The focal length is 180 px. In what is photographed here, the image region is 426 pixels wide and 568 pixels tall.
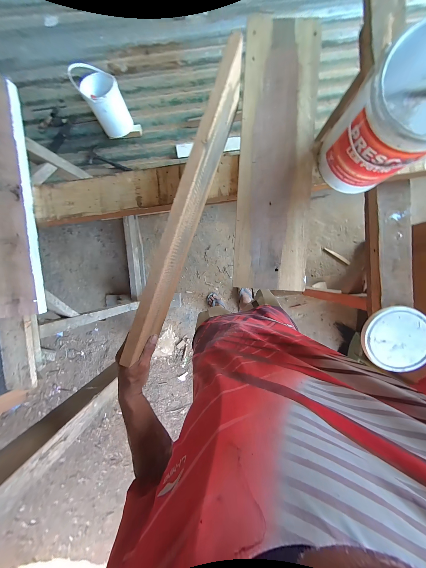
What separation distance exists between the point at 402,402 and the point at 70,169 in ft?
4.269

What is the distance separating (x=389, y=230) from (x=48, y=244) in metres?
2.057

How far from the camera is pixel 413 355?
492 millimetres

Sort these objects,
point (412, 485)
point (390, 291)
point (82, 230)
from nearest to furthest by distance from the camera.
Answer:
point (412, 485) → point (390, 291) → point (82, 230)

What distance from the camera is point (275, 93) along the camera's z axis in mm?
452

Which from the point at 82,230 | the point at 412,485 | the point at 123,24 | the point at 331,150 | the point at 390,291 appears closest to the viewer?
the point at 412,485

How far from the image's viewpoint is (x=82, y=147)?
3.733 feet

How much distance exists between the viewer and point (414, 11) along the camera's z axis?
103.9 cm

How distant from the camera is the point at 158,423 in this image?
40.0cm

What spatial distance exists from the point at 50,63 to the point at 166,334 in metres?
1.748

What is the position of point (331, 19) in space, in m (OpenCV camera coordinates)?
(0.654, -1.465, 1.000)

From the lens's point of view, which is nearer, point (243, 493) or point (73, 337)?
point (243, 493)

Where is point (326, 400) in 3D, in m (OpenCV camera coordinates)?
(0.130, 0.134, 0.208)

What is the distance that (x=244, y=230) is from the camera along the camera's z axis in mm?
460

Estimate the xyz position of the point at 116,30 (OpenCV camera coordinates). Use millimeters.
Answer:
(-520, -1369, 978)

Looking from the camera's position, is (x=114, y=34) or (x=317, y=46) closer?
(x=317, y=46)

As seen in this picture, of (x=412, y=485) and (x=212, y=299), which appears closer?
(x=412, y=485)

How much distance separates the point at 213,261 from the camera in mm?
1381

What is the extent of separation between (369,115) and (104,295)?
1.656 meters

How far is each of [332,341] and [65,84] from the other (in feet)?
7.726

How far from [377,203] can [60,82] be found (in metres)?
1.697

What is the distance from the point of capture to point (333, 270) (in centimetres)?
128.6

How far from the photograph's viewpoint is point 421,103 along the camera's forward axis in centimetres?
36.0
